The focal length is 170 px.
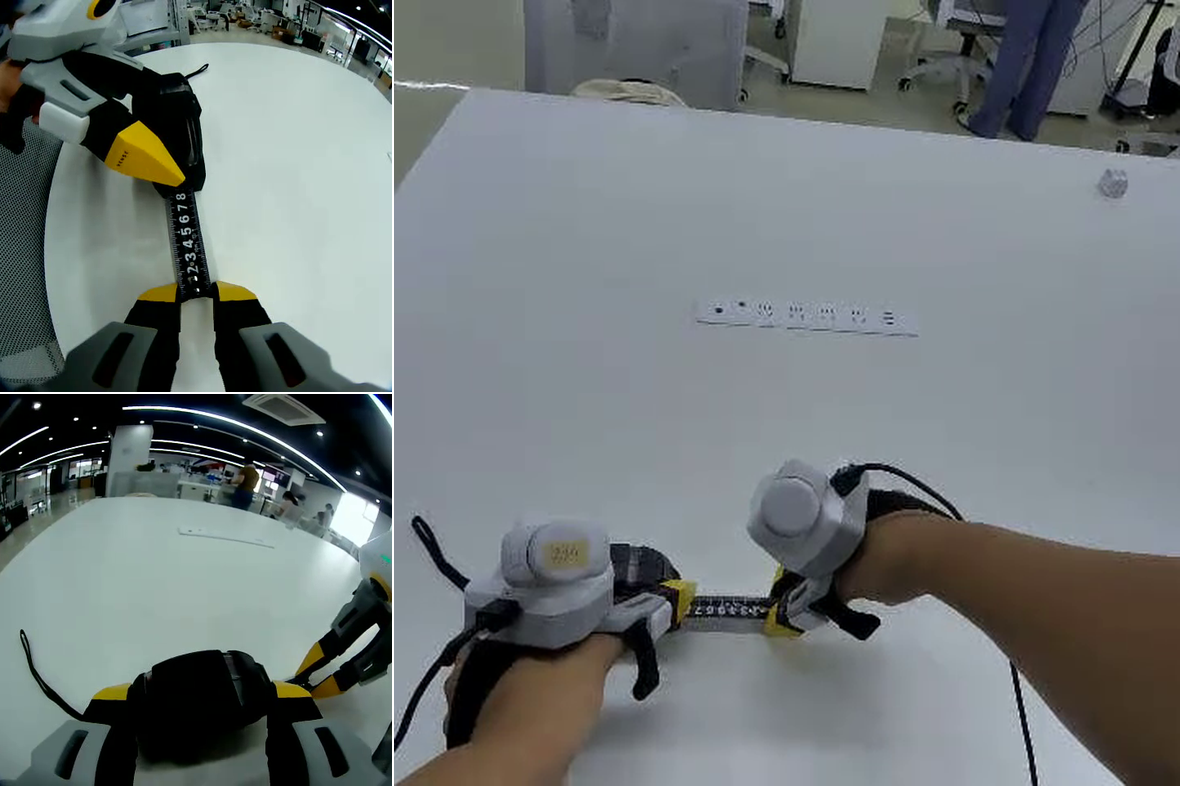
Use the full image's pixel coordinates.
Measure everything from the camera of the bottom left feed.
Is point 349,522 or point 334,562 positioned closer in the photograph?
point 334,562

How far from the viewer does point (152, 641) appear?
0.570 feet

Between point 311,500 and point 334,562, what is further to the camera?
point 311,500

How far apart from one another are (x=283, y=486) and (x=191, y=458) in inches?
142.92

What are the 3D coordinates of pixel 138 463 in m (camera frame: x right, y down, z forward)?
(-1.867, -3.974, 4.147)

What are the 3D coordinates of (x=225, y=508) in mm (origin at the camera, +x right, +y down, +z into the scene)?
(162, -467, 907)

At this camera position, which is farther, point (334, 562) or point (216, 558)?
point (334, 562)

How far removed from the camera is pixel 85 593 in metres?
0.208

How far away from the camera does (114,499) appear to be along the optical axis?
73.7 centimetres

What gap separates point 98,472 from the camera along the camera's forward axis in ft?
12.746

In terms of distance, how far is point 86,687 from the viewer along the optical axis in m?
0.117

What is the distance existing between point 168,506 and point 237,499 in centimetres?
242.4

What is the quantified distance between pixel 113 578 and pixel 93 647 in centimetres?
12.0

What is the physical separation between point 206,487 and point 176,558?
3.041m

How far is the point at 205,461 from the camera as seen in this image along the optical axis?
4.837m

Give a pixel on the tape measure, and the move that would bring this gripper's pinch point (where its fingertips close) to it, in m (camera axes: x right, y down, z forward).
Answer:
(199, 721), offset (-0.012, -0.005, -0.047)

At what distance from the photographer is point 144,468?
2.714 m

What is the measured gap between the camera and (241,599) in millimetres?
258
